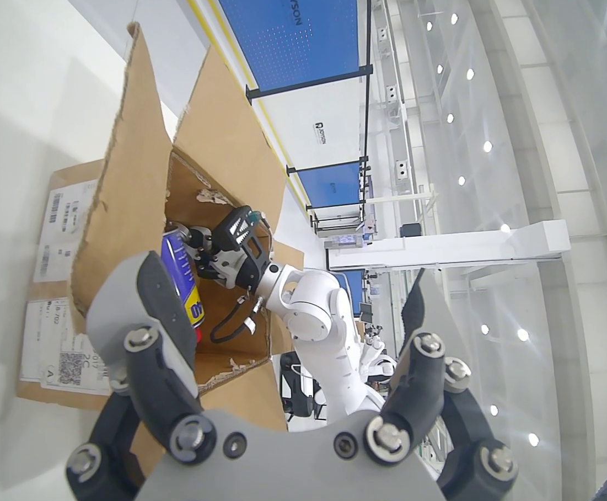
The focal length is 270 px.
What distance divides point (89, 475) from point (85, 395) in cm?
19.7

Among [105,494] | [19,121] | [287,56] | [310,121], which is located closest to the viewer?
[105,494]

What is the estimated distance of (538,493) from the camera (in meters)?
4.02

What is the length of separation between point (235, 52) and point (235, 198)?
243.3 cm

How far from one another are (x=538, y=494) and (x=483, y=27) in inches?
346.78

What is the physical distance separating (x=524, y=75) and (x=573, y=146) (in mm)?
1462

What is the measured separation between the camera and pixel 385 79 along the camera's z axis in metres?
6.01

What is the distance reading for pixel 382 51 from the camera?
5.98m

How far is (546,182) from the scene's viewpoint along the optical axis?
4120mm

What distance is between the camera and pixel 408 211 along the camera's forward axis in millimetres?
6212

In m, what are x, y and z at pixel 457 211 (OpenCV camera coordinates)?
(3.389, -0.868, 5.921)

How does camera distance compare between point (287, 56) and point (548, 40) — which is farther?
point (548, 40)

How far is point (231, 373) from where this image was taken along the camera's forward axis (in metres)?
0.34

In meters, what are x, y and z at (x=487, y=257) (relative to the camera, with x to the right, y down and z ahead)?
(3.318, 0.127, 4.812)

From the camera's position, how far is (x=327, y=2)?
1.75 metres

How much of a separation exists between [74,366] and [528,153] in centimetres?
614.1

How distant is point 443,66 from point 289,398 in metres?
7.62

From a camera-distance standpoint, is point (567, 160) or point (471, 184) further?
point (471, 184)

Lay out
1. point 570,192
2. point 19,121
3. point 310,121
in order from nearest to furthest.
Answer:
point 19,121
point 310,121
point 570,192

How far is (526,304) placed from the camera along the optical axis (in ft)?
15.58

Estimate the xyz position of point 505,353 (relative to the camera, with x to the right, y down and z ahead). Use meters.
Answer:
(3.953, 2.014, 5.055)

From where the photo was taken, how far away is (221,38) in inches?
77.93

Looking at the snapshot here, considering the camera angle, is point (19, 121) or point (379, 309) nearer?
point (19, 121)
